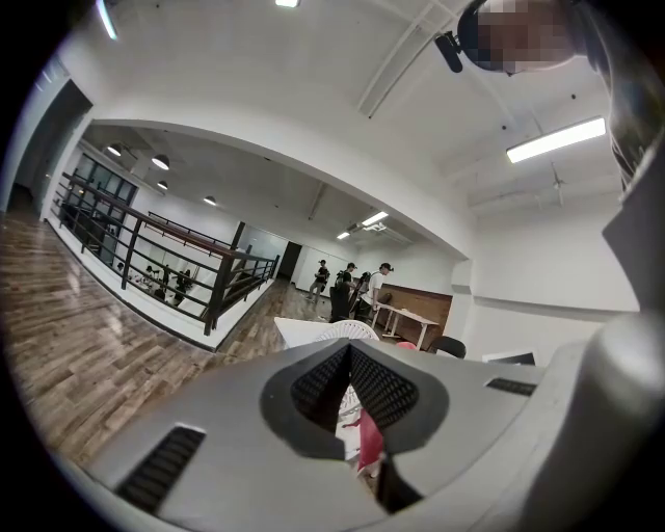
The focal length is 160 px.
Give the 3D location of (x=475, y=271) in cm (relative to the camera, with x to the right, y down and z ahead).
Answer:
(235.0, 23.3, 237.7)

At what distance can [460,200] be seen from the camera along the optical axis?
7.926ft

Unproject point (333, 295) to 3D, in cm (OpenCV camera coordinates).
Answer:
(-19.4, 53.4, 223.9)

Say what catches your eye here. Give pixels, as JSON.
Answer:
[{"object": "railing", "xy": [157, 261]}]

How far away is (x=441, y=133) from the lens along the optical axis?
169.7cm

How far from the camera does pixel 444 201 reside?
225.1 centimetres

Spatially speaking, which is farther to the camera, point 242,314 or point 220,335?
point 242,314

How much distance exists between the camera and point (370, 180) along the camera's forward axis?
1774 mm

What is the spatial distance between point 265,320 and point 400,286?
3.60 meters

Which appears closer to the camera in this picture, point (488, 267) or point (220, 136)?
point (220, 136)

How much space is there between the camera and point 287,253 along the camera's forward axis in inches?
232.86

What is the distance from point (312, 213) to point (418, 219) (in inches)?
163.85

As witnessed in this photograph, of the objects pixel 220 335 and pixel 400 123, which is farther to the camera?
pixel 400 123

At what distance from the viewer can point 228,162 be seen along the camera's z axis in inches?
140.07

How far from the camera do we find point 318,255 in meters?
5.81

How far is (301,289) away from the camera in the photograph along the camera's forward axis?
18.665 ft

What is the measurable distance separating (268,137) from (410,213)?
196.2 centimetres

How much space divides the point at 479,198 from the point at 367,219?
8.572 feet
